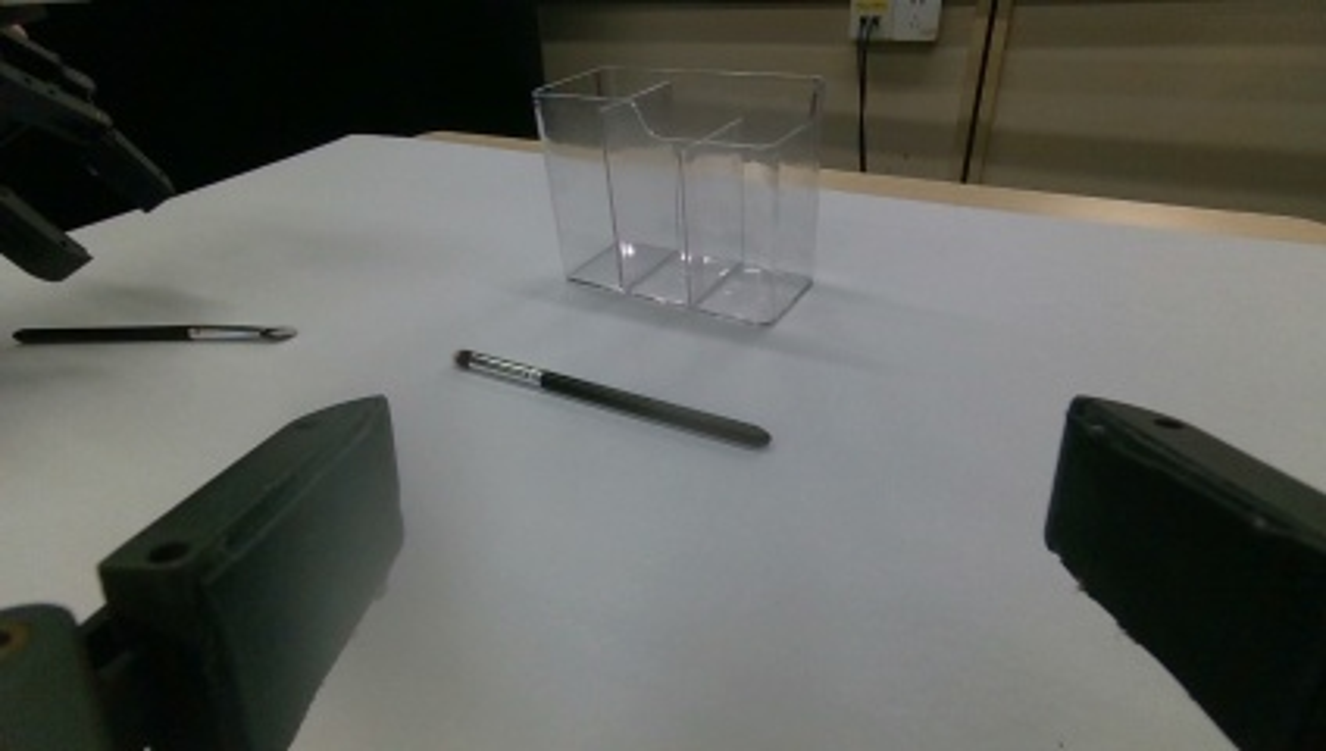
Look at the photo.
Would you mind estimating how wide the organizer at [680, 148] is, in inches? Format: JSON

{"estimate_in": 5.2}

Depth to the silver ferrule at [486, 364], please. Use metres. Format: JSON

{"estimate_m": 0.307}

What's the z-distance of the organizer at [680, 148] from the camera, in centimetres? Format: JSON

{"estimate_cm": 29.1}

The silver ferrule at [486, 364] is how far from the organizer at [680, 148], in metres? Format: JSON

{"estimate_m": 0.128}

